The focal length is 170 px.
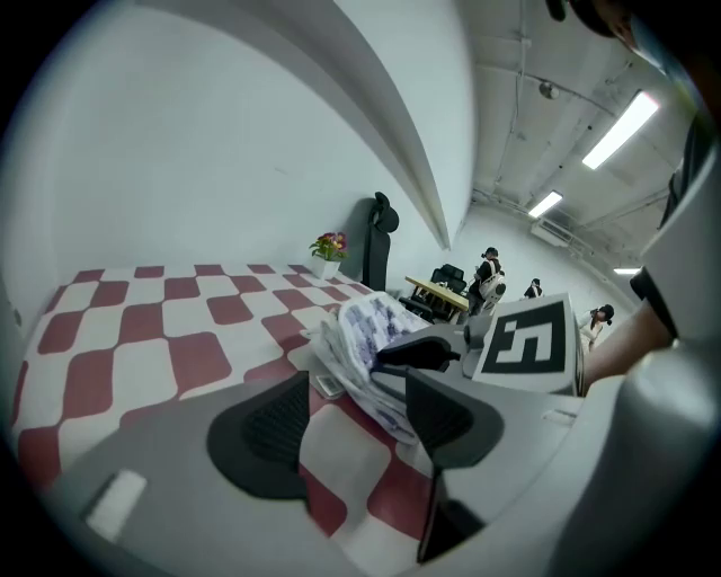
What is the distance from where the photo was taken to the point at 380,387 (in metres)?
0.171

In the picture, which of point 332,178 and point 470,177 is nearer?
point 332,178

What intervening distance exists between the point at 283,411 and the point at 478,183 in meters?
4.632

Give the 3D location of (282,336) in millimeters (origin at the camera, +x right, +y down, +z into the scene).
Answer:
(-119, 76, 244)

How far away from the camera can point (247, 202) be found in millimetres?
394

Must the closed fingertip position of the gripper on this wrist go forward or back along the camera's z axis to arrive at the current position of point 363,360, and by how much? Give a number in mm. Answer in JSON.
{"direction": "forward", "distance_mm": 82}

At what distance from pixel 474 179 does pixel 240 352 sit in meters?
4.551

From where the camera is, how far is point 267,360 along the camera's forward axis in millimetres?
194

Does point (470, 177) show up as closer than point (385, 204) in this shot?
No

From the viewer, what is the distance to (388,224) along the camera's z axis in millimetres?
910

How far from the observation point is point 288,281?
43.7cm

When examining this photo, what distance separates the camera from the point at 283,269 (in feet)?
1.627

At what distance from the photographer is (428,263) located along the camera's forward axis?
2918 mm

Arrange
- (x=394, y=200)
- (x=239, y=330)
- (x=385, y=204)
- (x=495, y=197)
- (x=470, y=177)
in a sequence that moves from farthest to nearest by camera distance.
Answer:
(x=495, y=197) > (x=470, y=177) > (x=394, y=200) > (x=385, y=204) > (x=239, y=330)

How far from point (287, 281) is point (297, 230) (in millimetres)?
244

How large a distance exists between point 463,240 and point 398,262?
10.974 ft

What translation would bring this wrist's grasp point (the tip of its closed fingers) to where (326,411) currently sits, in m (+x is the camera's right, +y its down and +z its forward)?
(-0.044, 0.083, 0.050)

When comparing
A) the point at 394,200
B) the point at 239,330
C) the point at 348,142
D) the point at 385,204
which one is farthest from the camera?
the point at 394,200

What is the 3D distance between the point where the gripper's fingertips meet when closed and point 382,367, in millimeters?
92

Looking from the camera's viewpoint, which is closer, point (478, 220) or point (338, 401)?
point (338, 401)

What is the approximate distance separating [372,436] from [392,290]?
175.4 cm

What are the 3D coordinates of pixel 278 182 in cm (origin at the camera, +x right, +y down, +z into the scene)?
(-24.3, -31.8, 43.8)

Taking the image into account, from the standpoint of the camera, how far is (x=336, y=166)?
22.51 inches

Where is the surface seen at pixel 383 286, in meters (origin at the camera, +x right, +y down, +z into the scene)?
(0.155, -0.002, 1.081)

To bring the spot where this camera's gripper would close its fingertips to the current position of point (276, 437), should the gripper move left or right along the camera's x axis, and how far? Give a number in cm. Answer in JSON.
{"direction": "left", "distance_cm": 4.3}

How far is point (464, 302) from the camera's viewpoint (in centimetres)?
143.3

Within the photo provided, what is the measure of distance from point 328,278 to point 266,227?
25.9 cm
